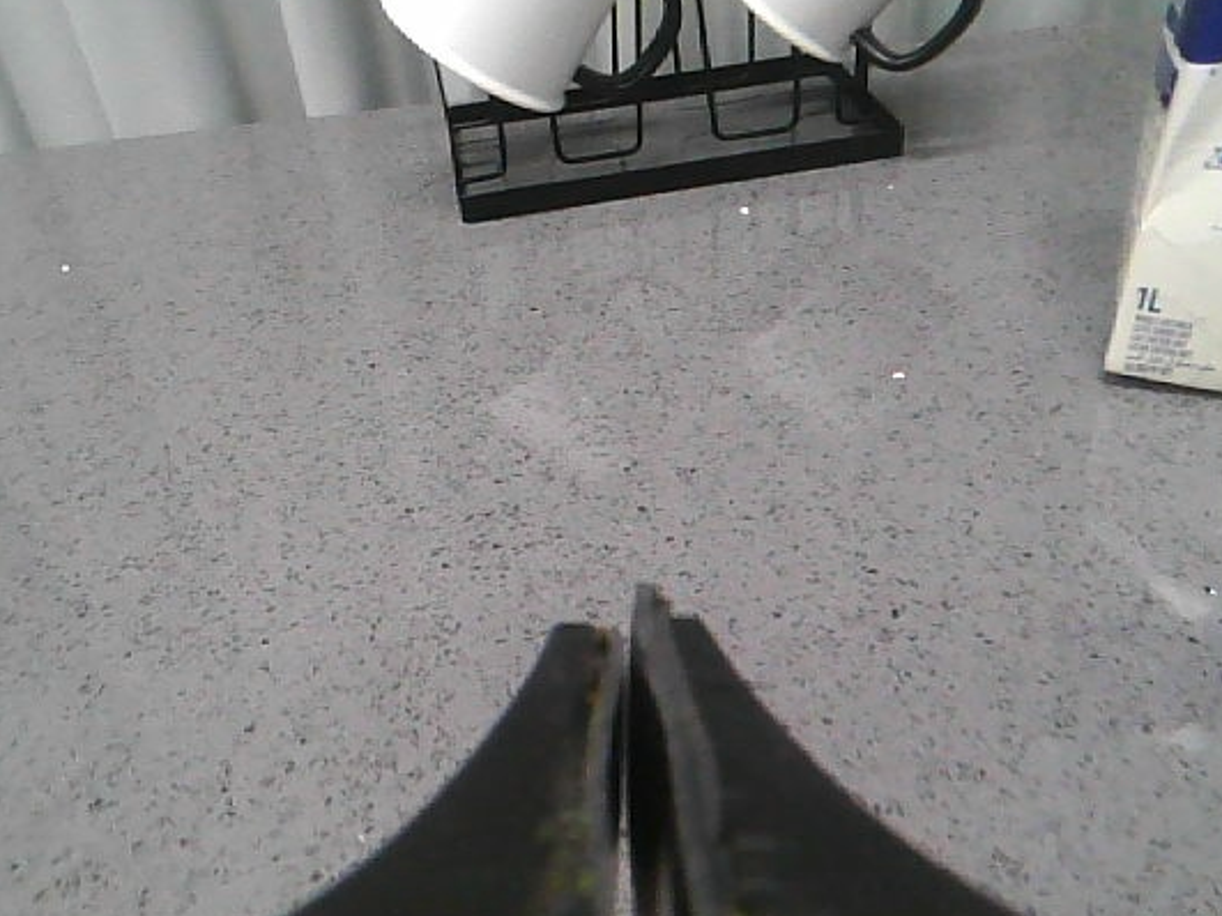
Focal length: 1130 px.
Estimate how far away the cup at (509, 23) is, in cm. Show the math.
Real size ≈ 12.9 cm
Edges: (392, 23), (680, 23)
Apparent size = 680 − 392 = 288 px
Distance from the camera = focal length × real size ÷ apparent size = 1130 × 12.9 ÷ 288 = 50.6 cm
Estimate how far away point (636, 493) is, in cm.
37.2
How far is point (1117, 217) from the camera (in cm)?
50.0
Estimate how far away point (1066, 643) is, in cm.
30.6
